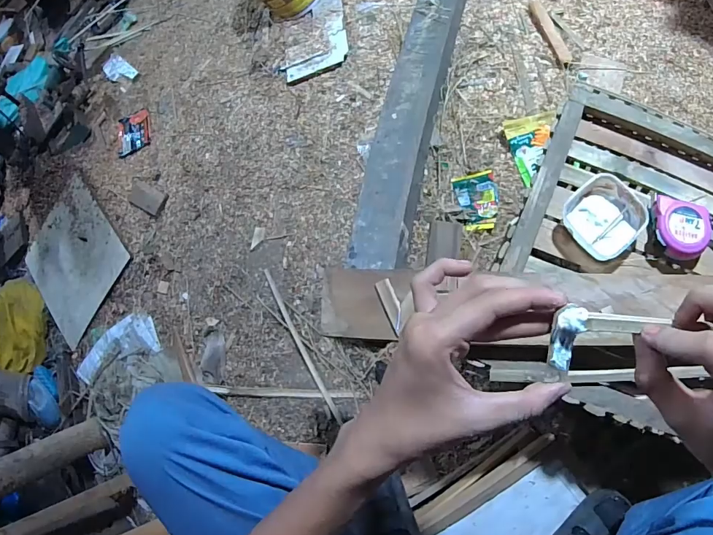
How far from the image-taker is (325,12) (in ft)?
3.811

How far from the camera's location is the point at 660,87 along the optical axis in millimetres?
873

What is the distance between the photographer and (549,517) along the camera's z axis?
576mm

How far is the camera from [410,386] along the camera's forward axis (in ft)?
0.802

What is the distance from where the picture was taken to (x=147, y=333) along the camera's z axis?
1.077 m

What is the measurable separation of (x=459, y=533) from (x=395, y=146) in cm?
75.7

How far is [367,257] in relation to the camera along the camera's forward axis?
0.919m

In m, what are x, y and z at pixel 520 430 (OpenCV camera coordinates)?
(0.301, 0.317, 0.784)

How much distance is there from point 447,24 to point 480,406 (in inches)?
39.69

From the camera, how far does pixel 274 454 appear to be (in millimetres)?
400

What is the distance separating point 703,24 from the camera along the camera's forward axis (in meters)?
0.830

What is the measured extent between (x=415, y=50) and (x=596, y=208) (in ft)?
2.236

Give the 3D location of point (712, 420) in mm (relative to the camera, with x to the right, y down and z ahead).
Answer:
(192, 90, 183)

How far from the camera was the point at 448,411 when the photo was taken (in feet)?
0.790

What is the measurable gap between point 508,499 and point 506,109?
831 mm

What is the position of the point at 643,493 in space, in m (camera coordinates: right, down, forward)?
(0.573, 0.500, 0.728)
